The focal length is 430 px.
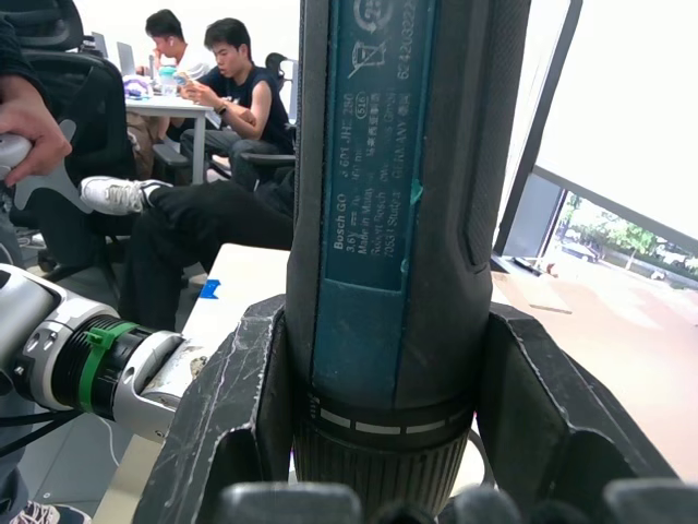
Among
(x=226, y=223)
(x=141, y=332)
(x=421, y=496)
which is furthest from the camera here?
(x=226, y=223)

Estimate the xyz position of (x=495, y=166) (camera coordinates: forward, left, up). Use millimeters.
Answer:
(65, -22, 14)

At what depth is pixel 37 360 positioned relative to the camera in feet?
0.77

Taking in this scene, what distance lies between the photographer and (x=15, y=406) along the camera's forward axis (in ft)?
0.85

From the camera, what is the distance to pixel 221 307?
0.46 m

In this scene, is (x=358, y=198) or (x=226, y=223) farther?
(x=226, y=223)

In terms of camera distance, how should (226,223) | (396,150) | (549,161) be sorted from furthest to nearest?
(549,161) → (226,223) → (396,150)

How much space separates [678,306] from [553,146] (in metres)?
0.77

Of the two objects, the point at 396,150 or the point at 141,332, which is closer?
the point at 396,150

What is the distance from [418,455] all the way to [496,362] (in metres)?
0.02

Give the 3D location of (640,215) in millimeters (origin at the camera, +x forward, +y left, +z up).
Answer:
(897, -615, 95)

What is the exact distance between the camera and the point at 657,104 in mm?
921

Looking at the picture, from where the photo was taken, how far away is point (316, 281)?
0.07 m

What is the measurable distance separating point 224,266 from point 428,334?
19.76 inches

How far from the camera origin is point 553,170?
1.29 metres

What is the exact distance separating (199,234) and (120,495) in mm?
843

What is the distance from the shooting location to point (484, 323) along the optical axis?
0.08 meters

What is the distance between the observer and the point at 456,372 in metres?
0.07

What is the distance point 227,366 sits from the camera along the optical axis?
0.214ft

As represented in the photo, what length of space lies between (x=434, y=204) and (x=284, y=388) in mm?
40

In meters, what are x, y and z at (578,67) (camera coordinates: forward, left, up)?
(1.206, -0.651, 0.550)
